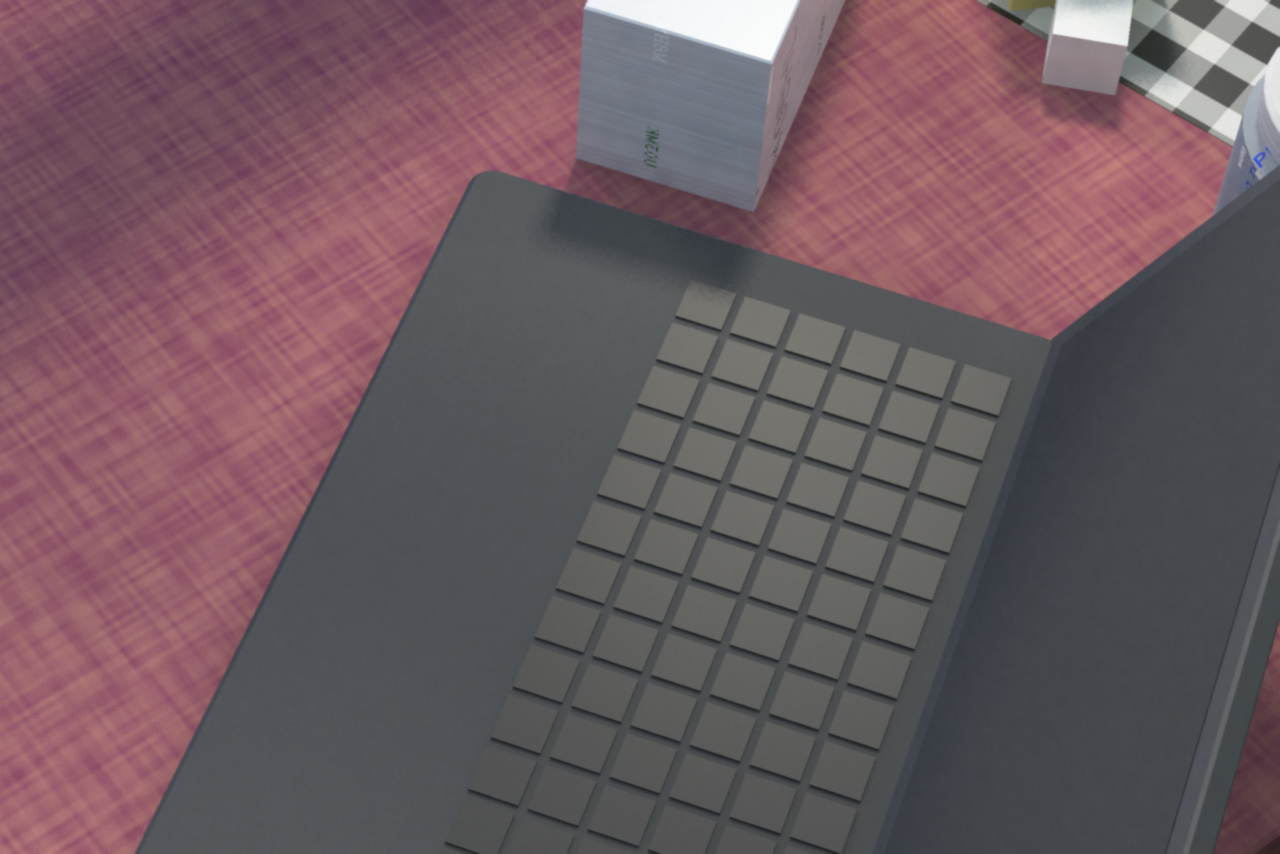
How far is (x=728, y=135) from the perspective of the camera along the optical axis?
1.13 m

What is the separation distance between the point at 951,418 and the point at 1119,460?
0.345 feet

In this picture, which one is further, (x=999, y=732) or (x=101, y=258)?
(x=101, y=258)

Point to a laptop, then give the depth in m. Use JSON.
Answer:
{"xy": [764, 562], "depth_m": 1.056}

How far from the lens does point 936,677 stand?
103.4cm

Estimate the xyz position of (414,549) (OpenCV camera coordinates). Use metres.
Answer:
(-0.070, 0.038, 1.054)

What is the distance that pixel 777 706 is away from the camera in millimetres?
1026

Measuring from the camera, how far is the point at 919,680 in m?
1.03

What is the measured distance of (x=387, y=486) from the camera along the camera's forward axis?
1.07 metres

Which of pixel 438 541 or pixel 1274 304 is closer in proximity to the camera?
pixel 1274 304

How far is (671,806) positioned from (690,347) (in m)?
0.17

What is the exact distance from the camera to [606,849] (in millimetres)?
995

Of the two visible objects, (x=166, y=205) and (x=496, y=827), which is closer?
(x=496, y=827)

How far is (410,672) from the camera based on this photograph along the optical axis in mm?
1028

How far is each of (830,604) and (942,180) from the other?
0.19 m

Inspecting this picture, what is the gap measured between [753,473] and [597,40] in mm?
155

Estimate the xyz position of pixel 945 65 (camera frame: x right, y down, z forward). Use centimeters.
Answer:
(10.8, -12.8, 119.7)

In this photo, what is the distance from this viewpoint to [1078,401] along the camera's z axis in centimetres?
105.7
